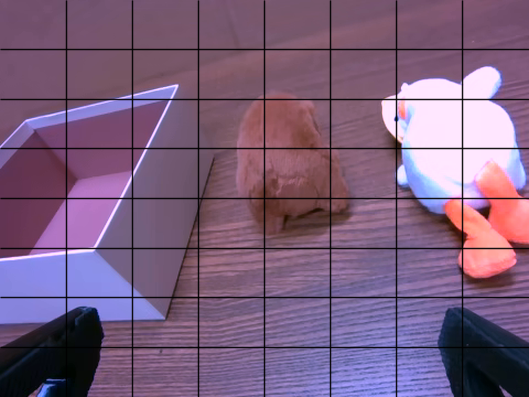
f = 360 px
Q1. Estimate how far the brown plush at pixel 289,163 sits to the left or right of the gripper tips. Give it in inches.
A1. 0.6 inches right

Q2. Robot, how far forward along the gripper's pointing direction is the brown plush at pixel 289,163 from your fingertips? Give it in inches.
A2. Approx. 6.8 inches

